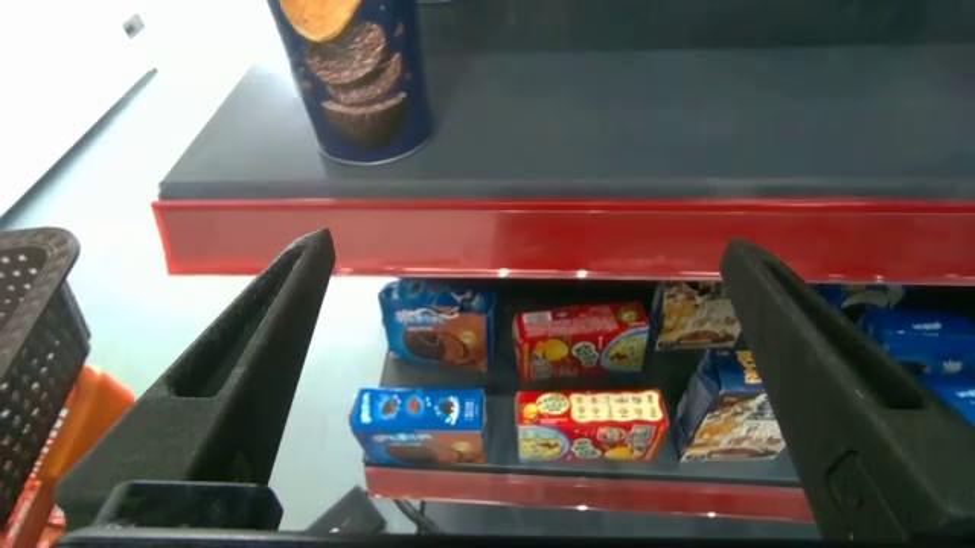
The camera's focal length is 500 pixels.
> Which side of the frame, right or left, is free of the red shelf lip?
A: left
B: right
A
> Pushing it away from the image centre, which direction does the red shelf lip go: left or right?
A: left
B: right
B
